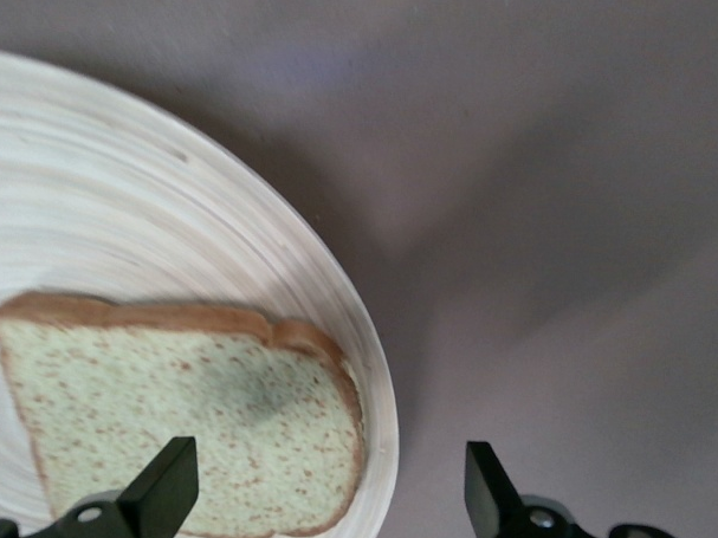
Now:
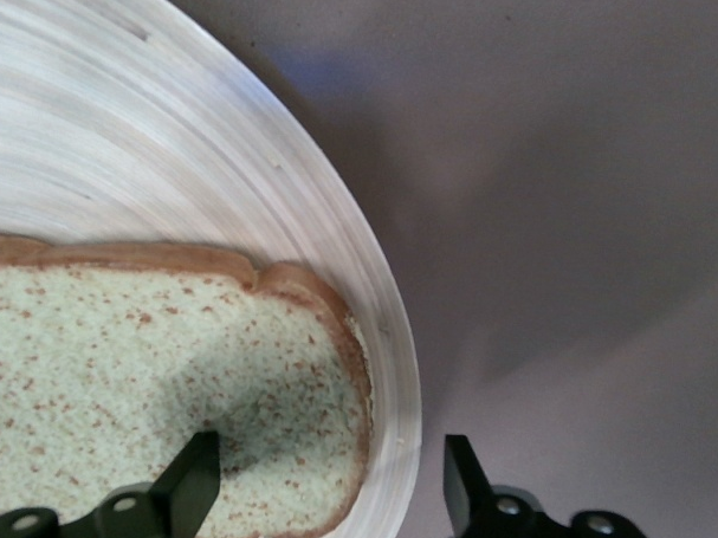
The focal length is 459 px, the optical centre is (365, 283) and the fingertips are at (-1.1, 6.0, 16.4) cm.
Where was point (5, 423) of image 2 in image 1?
[73, 443]
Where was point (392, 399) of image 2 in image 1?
[375, 418]
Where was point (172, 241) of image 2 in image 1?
[203, 300]
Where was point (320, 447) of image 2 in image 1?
[323, 462]
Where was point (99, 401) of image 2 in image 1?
[147, 428]
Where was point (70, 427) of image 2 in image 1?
[123, 447]
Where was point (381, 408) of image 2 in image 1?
[369, 427]
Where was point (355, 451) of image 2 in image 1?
[351, 463]
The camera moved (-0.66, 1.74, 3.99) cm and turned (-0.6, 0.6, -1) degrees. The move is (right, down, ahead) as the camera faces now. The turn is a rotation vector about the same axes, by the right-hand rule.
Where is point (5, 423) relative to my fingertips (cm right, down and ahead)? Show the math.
Match in image 1: (73, 443)
Lens distortion: small
With the camera's turn undone = (73, 443) rotated by (0.6, -0.6, 1) degrees = (65, 434)
Parallax in x = 65 − 5 = 60 px
Pixels from centre = 65 − 365 = -300 px
Depth = (focal length × move right − pixels from centre × move ahead) ÷ parallax = (459 × (-0.66) − (-300) × 3.99) ÷ 60 = (-302.94 − (-1197)) ÷ 60 = 894.06 ÷ 60 = 14.9 cm
Right of the camera = (x − centre x) × depth ÷ focal length = (5 − 365) × 14.9 ÷ 459 = -11.7 cm
Down from the camera = (y − centre y) × depth ÷ focal length = (423 − 283) × 14.9 ÷ 459 = 4.5 cm
From the fingertips = (right, down, depth) − fingertips = (-11.7, 4.5, 14.9) − (-1.1, 6.0, 16.4) = (-10.6, -1.5, -1.5) cm
Between the fingers? no
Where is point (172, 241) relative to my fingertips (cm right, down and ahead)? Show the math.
Match in image 1: (203, 300)
Lens distortion: small
With the camera's turn undone = (203, 300) rotated by (0.6, -0.6, 1) degrees = (197, 292)
Parallax in y = 292 − 241 = 51 px
Pixels from centre = 292 − 283 = 9 px
Depth = (focal length × move down − pixels from centre × move ahead) ÷ parallax = (459 × 1.74 − 9 × 3.99) ÷ 51 = (798.66 − 35.91) ÷ 51 = 762.75 ÷ 51 = 15.0 cm
Right of the camera = (x − centre x) × depth ÷ focal length = (172 − 365) × 15.0 ÷ 459 = -6.3 cm
Down from the camera = (y − centre y) × depth ÷ focal length = (241 − 283) × 15.0 ÷ 459 = -1.4 cm
From the fingertips = (right, down, depth) − fingertips = (-6.3, -1.4, 15.0) − (-1.1, 6.0, 16.4) = (-5.2, -7.4, -1.4) cm
Between the fingers? no
